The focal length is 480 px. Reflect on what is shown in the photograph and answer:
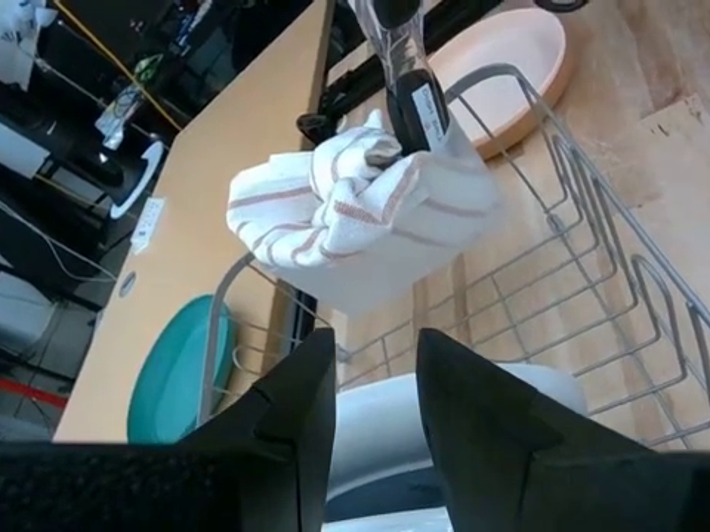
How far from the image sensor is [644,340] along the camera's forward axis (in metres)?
0.324

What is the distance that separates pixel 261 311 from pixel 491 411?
0.617m

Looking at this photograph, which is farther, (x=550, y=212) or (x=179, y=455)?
(x=550, y=212)

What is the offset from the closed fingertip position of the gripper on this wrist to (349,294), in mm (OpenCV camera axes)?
(-7, 3, 275)

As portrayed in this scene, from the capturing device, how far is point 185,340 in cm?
77.9

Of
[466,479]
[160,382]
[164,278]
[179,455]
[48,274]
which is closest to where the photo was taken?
[179,455]

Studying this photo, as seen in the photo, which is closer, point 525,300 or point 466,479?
point 466,479

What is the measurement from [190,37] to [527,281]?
2438 millimetres

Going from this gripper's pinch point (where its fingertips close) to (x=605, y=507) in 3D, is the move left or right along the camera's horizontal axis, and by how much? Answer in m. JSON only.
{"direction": "right", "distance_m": 0.021}

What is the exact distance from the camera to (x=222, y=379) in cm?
62.3

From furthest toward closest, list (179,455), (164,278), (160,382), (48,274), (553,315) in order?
1. (48,274)
2. (164,278)
3. (160,382)
4. (553,315)
5. (179,455)

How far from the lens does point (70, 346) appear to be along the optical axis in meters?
3.358

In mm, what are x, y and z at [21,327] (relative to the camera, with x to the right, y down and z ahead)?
(-2501, 460, 3381)

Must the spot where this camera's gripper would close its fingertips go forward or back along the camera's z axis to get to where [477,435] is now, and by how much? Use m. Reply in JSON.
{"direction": "back", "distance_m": 0.037}

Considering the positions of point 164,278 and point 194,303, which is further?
point 164,278

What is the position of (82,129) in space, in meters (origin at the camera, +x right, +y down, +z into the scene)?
(-1.272, -0.638, 2.134)

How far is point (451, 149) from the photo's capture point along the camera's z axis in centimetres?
33.0

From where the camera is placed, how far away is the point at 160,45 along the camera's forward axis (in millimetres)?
2386

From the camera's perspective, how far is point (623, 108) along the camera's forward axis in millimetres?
426

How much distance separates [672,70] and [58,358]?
3.856 metres

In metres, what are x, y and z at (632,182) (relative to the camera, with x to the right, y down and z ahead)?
(0.214, -0.065, 0.387)

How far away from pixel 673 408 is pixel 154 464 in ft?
1.112

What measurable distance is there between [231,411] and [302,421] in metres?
0.010

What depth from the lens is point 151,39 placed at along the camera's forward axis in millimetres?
2351

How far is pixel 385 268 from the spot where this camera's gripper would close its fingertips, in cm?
25.2

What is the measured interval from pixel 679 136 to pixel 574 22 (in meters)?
0.214

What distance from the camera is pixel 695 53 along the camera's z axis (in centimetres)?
40.5
